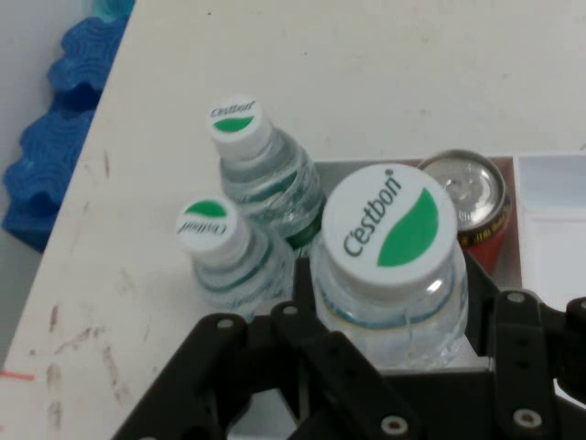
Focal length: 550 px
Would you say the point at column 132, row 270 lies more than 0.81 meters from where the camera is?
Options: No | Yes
No

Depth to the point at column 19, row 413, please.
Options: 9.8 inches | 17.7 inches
17.7 inches

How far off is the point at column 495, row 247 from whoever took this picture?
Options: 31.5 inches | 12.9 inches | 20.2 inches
12.9 inches

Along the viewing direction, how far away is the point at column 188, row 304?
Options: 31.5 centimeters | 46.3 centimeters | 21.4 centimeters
46.3 centimeters

